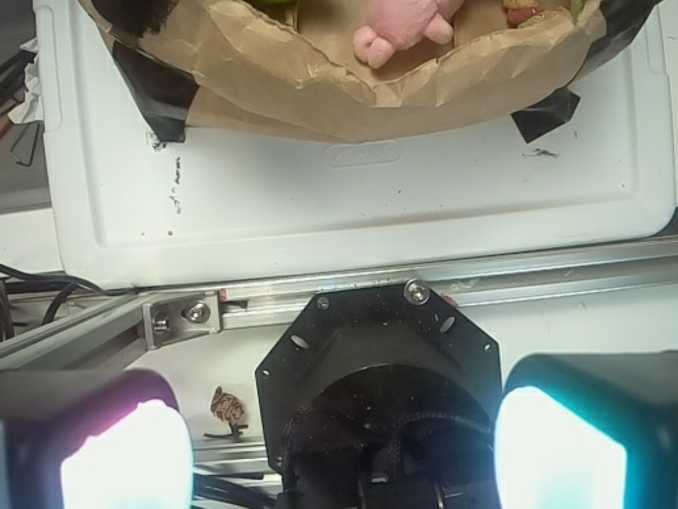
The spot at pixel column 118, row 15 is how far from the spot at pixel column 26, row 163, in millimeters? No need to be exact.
Roughly 337 millimeters in a straight line.
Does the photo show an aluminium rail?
yes
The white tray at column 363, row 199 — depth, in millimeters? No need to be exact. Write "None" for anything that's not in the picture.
Looks like 291 millimeters.
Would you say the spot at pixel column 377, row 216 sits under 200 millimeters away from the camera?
no
